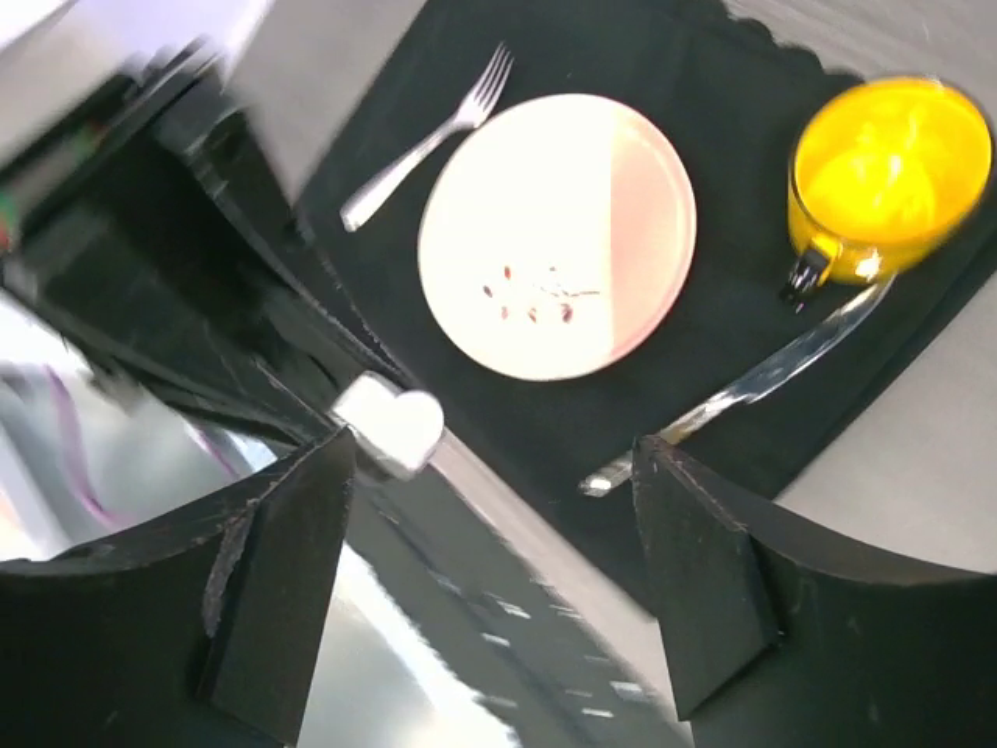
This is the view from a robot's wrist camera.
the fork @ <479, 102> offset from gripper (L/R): 16 mm to the left.
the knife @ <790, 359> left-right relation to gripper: Right.
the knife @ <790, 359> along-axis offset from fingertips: 169 mm.
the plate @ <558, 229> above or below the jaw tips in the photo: Above.
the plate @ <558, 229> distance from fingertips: 323 mm.
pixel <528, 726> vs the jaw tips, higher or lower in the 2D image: Lower.
